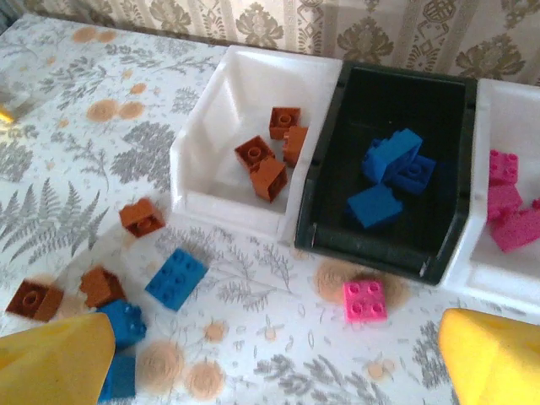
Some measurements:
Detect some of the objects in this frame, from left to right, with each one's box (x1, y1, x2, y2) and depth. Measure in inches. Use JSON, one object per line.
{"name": "brown toy brick", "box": [6, 279, 63, 321], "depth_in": 11.9}
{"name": "brown toy brick", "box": [79, 266, 126, 308], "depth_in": 11.2}
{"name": "blue toy brick", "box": [97, 300, 147, 349], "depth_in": 10.6}
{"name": "blue toy brick", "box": [98, 354, 136, 402], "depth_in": 10.2}
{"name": "brown toy brick", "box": [119, 197, 165, 238], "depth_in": 12.3}
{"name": "blue toy brick", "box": [145, 249, 208, 311], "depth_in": 11.6}
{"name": "white plastic bin", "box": [170, 46, 342, 242], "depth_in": 13.7}
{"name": "brown toy brick", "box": [235, 136, 275, 173], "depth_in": 13.7}
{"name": "brown toy brick", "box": [250, 157, 288, 202], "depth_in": 12.4}
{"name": "brown toy brick", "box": [269, 107, 300, 140], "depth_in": 14.3}
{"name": "brown toy brick", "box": [283, 127, 308, 167], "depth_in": 13.2}
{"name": "black plastic bin", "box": [294, 62, 477, 284], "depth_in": 13.4}
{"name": "pink toy brick", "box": [343, 280, 387, 323], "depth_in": 10.6}
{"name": "blue toy brick", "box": [348, 184, 402, 229], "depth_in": 11.4}
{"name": "blue toy brick", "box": [362, 129, 422, 183], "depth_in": 11.2}
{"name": "blue toy brick", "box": [391, 155, 436, 195], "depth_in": 12.4}
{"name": "white plastic bin", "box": [442, 79, 540, 314], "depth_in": 11.7}
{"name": "pink toy brick", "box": [488, 184, 523, 221], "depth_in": 11.1}
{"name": "pink toy brick", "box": [489, 149, 519, 185], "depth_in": 12.1}
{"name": "pink toy brick", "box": [491, 209, 540, 252], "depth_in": 10.6}

